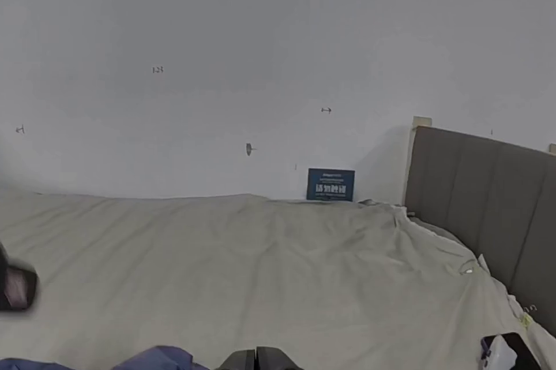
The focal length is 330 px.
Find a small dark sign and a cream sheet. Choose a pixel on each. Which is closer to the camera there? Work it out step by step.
Small dark sign: pixel (325, 182), depth ~ 120.8 cm
Cream sheet: pixel (383, 306), depth ~ 53.5 cm
Compare the depths: 53.5 < 120.8
Answer: cream sheet
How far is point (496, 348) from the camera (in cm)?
34.9
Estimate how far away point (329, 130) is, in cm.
115.0
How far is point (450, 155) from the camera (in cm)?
80.1
